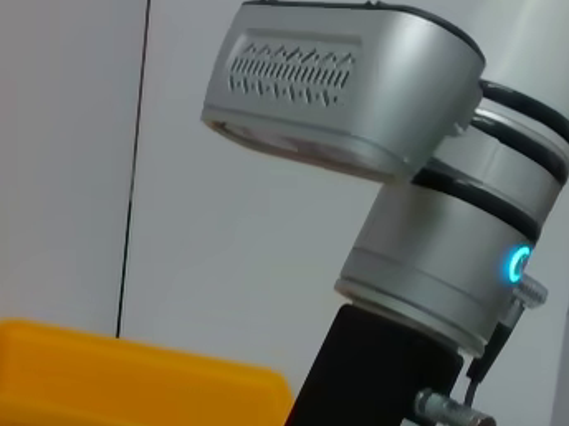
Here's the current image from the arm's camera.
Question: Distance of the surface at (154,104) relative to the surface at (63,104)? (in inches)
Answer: 5 inches

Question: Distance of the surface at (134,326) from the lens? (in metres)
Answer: 0.93 metres

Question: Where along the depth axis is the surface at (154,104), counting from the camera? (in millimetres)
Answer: 906 millimetres

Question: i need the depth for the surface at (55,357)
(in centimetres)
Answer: 59 centimetres

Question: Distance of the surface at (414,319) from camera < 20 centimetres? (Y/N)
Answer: N

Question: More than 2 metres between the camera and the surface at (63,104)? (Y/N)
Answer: N

